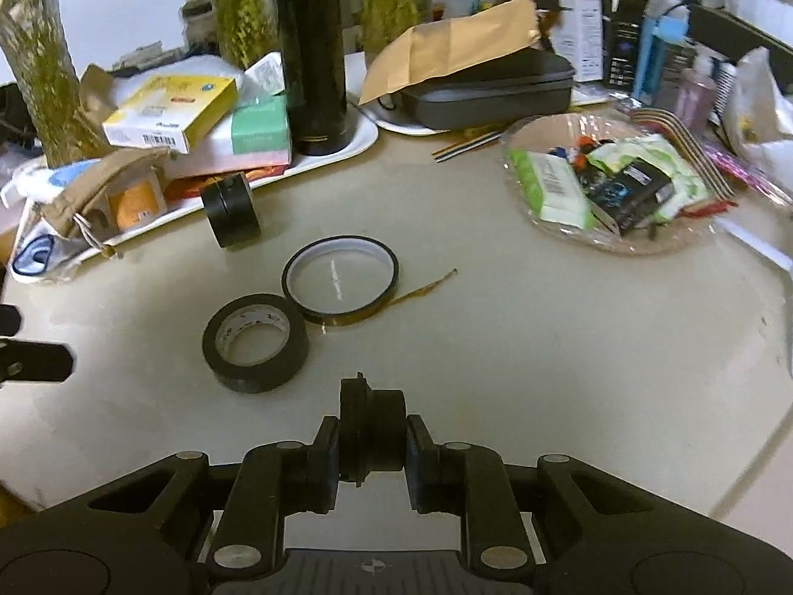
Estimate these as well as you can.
The tape-like roll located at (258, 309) should sit in the middle of the final image. Trimming is not allowed, only adding canvas: which side, left or right?
Left
Between saying the tape-like roll is on the photo's right and saying it is on the photo's left, which is the mistake, the second or the first?
The first
After exchanging the two side halves of this picture, would the left half contain the box located at (174, 111)?
No
